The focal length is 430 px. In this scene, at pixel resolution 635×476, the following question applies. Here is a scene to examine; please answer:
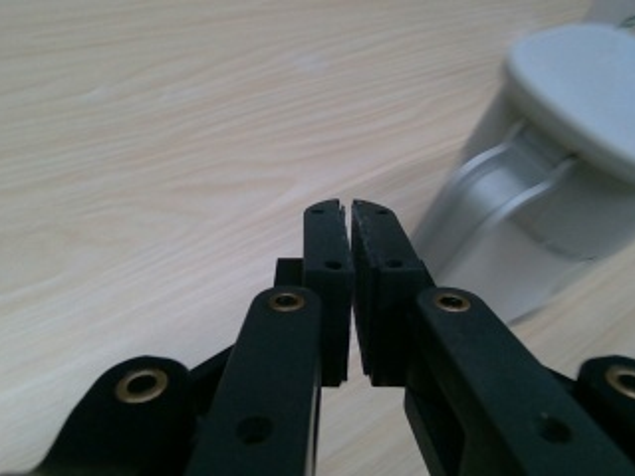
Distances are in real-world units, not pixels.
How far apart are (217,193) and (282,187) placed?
0.121 ft

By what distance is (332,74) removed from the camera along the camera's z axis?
0.323 meters

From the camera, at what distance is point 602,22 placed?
309 millimetres

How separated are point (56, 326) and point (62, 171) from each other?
0.090 metres

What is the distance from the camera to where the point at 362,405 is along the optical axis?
0.181m

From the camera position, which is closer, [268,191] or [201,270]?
[201,270]

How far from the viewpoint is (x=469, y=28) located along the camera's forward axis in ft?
1.355

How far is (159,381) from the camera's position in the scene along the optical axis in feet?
0.203

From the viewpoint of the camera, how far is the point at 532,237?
0.163 m

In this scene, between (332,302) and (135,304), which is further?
(135,304)

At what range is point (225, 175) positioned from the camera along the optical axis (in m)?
0.244

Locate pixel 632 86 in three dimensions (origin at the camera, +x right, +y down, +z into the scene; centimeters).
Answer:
(10.6, -5.1, 14.4)

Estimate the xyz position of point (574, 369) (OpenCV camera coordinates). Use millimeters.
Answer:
(126, 65, 210)

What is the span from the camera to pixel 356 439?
0.173 m

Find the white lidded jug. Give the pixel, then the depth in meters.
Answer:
(582, 149), 0.125 meters

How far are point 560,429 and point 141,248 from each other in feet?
0.635

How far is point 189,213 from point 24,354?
9.5 cm

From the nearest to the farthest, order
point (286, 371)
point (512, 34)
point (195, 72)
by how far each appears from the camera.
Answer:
1. point (286, 371)
2. point (195, 72)
3. point (512, 34)
